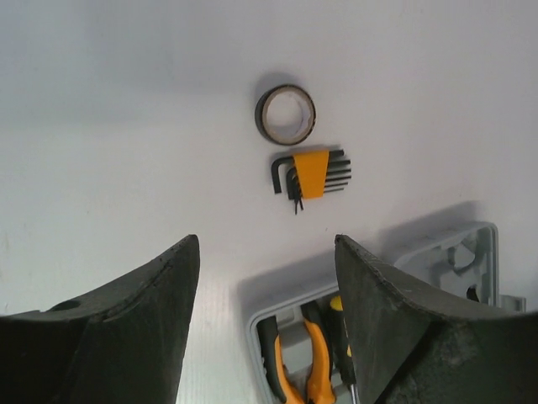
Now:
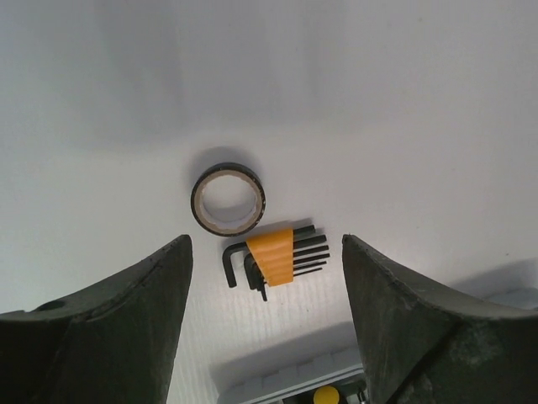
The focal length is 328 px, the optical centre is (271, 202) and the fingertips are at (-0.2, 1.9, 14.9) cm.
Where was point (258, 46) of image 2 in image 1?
out of view
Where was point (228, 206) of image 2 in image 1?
[287, 118]
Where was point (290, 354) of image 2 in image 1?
[310, 269]
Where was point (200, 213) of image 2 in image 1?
[265, 121]
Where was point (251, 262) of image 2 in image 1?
[293, 175]
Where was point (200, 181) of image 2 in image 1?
[267, 95]
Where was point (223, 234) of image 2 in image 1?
[280, 143]
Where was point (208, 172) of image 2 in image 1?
[274, 88]
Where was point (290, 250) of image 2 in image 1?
[324, 169]
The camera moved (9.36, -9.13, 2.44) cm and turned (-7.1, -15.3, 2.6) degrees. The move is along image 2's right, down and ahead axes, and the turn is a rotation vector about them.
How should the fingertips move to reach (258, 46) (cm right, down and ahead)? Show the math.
In image 1: out of view, so can't triangulate
Estimated depth ≈ 17.2 cm
Right of the camera = (x − centre x) × depth / focal length = (258 − 271) × 17.2 / 328 = -0.7 cm
Down from the camera = (y − centre y) × depth / focal length = (46 − 202) × 17.2 / 328 = -8.2 cm
From the fingertips = (right, down, depth) − fingertips = (-0.7, -8.2, 17.2) − (-0.2, 1.9, 14.9) = (-0.5, -10.1, 2.3) cm
Would the fingertips close on that exact spot? no
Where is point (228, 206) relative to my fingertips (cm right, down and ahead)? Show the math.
In image 1: (287, 118)
Lens distortion: small
Without the rotation = (287, 118) rotated by (7.1, 15.3, -2.6) degrees = (376, 64)
Disparity in x = 376 − 228 = 148 px
Pixels from centre = 376 − 271 = 105 px
Depth = (focal length × move right − pixels from centre × move ahead) / disparity = (328 × 9.36 − 105 × 2.44) / 148 = (3070.08 − 256.2) / 148 = 2813.88 / 148 = 19.0 cm
Right of the camera = (x − centre x) × depth / focal length = (228 − 271) × 19.0 / 328 = -2.5 cm
Down from the camera = (y − centre y) × depth / focal length = (206 − 202) × 19.0 / 328 = 0.2 cm
From the fingertips = (right, down, depth) − fingertips = (-2.5, 0.2, 19.0) − (-0.2, 1.9, 14.9) = (-2.3, -1.7, 4.1) cm
Would the fingertips close on that exact spot? no
